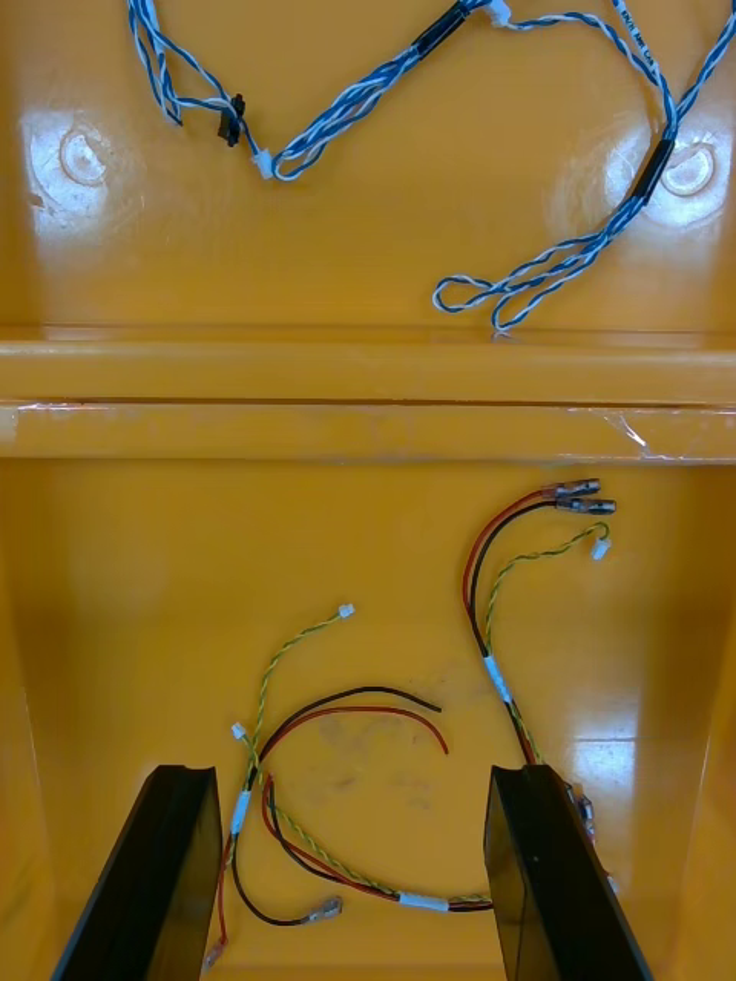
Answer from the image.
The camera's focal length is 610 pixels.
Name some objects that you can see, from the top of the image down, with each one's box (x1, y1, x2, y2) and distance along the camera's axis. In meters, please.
- blue white wire harness: [434, 0, 736, 334], 0.217 m
- yellow plastic bin: [0, 0, 736, 981], 0.164 m
- blue white wire harness: [127, 0, 511, 182], 0.198 m
- red black wire harness: [462, 480, 616, 765], 0.236 m

